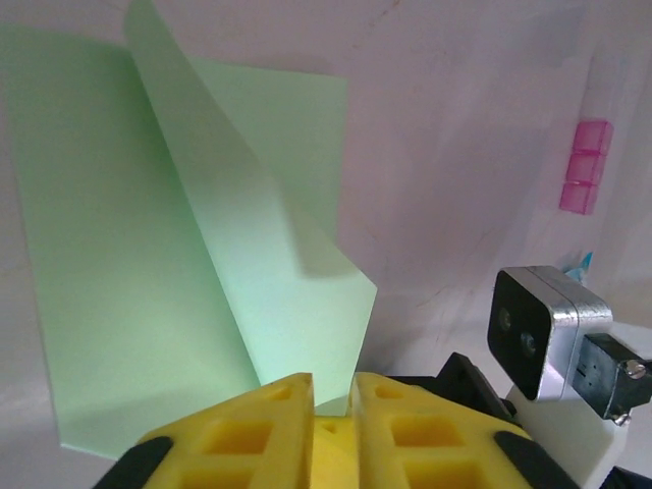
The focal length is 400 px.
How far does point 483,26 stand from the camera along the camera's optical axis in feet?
0.69

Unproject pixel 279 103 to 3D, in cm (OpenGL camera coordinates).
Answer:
(-1.5, 4.6, -13.0)

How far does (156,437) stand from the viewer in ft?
0.21

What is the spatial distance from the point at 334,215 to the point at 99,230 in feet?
0.28

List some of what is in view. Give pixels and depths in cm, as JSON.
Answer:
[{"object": "small pink block", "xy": [586, 178], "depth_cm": 37.2}]

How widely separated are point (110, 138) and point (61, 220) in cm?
2.3

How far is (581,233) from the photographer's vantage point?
474 mm

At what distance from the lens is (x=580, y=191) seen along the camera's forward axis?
37.5 centimetres

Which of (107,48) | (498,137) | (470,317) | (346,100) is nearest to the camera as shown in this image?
(107,48)

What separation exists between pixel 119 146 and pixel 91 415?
2.87 inches

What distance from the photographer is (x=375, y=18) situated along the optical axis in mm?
152

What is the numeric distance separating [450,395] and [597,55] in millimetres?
358

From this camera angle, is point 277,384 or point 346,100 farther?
point 346,100

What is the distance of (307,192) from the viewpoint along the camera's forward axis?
0.15 metres

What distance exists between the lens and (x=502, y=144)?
26.0 centimetres

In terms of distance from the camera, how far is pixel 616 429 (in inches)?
5.38

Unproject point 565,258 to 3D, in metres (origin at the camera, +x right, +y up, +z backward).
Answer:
(0.268, -0.016, -0.445)

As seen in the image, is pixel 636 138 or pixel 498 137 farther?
pixel 636 138
